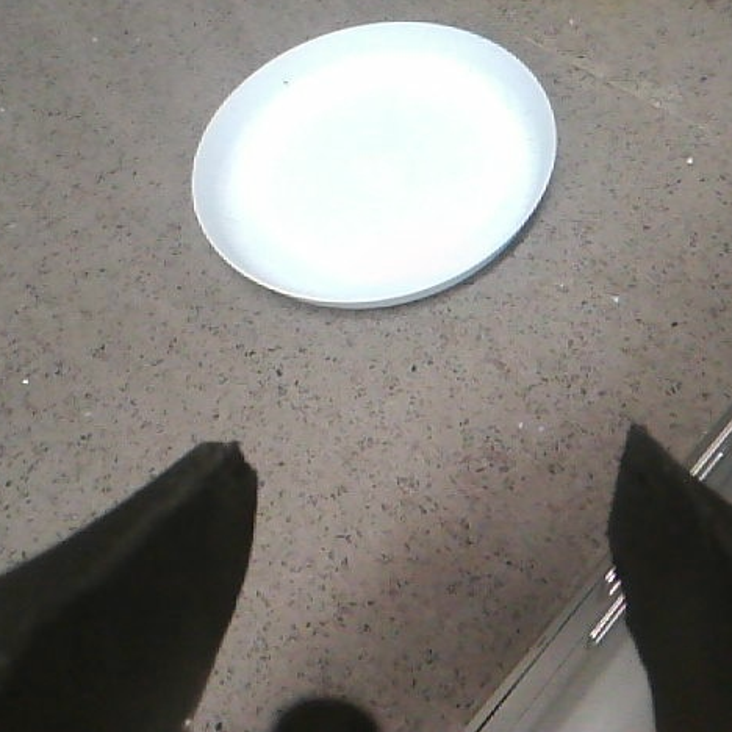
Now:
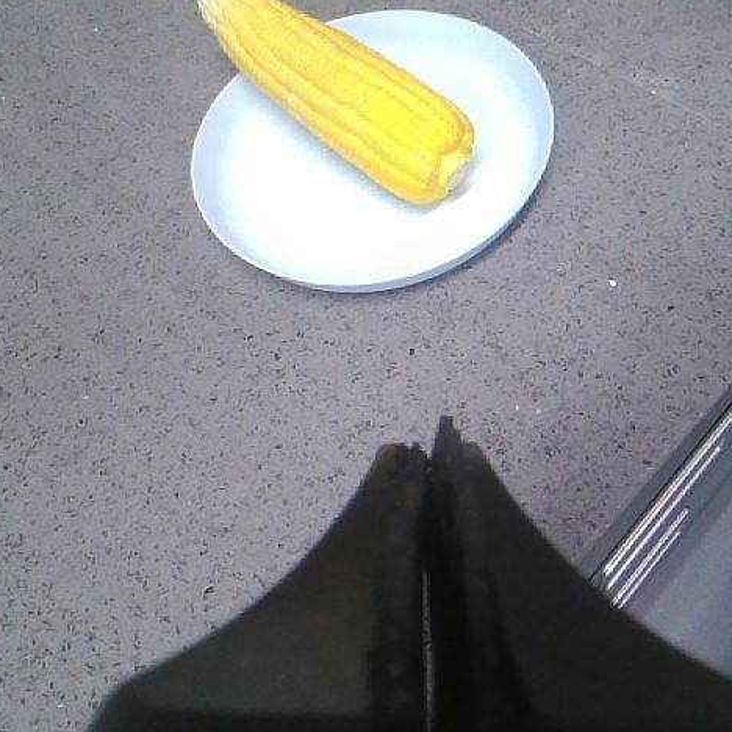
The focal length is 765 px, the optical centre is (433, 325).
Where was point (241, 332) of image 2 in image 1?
[243, 348]
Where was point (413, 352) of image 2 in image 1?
[416, 369]
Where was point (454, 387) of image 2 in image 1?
[457, 404]
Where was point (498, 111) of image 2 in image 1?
[500, 124]
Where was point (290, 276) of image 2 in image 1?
[291, 292]
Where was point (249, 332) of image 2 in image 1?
[251, 348]
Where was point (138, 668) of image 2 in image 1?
hidden
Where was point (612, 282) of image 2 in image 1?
[615, 298]
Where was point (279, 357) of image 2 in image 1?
[281, 373]
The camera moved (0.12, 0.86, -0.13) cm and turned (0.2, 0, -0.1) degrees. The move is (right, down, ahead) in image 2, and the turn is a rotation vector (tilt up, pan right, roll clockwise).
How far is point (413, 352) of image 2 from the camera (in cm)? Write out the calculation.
Match in image 1: (416, 369)
Lens distortion: small
Corrected for the turn = (416, 369) rotated by (-0.2, 0, 0.1) degrees = (416, 372)
Disparity in y = 372 - 352 = 20 px
Pixels from centre = 372 - 325 = 47 px
Depth = (focal length * move down - pixels from centre * move ahead) / disparity = (765 * 0.86 - 47 * (-0.13)) / 20 = (657.9 - (-6.11)) / 20 = 664.01 / 20 = 33.2 cm
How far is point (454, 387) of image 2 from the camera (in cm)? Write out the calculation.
Match in image 1: (457, 404)
Lens distortion: small
Corrected for the turn = (457, 404) rotated by (-0.2, 0, 0.1) degrees = (457, 407)
Disparity in y = 407 - 387 = 20 px
Pixels from centre = 407 - 325 = 82 px
Depth = (focal length * move down - pixels from centre * move ahead) / disparity = (765 * 0.86 - 82 * (-0.13)) / 20 = (657.9 - (-10.66)) / 20 = 668.56 / 20 = 33.4 cm
